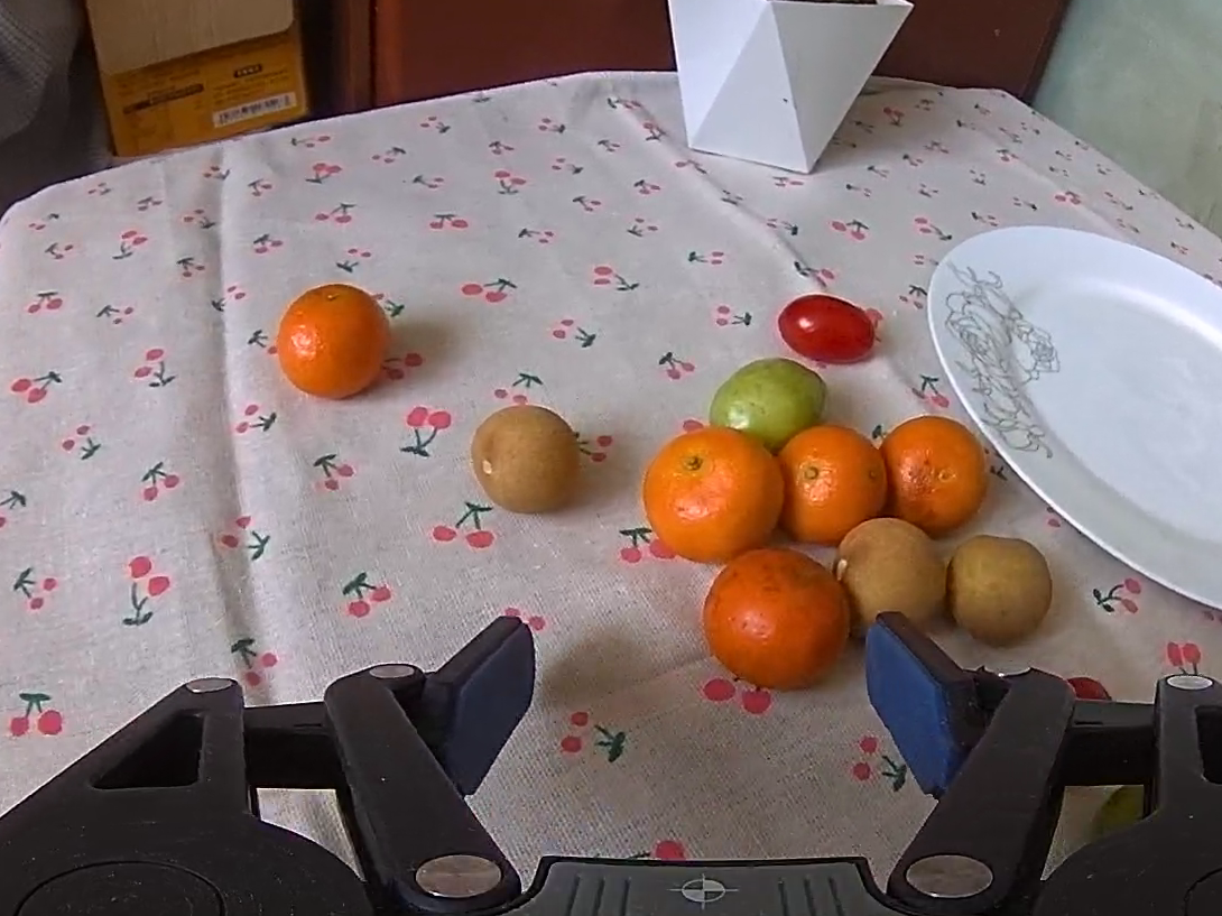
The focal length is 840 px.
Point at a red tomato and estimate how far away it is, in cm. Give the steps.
Location: (825, 326)
Edge pixels: (780, 313), (873, 347)
Span in the image = sqrt((873 - 780)^2 + (347 - 313)^2) = 99 px
Actual span: about 3.1 cm
Distance = focal length * actual span / span in the image = 840 * 3.1 / 99 = 26.3 cm
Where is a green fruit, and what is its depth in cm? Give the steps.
Location: (769, 403)
Edge pixels: (726, 380), (818, 422)
Span in the image = sqrt((818 - 726)^2 + (422 - 380)^2) = 101 px
Actual span: about 2.6 cm
Distance = focal length * actual span / span in the image = 840 * 2.6 / 101 = 21.6 cm
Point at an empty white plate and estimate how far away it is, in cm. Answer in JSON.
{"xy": [1165, 431], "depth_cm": 26.8}
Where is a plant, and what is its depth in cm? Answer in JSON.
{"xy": [775, 66], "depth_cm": 32.1}
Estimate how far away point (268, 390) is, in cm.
21.2
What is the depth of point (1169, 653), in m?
0.20
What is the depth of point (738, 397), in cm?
21.7
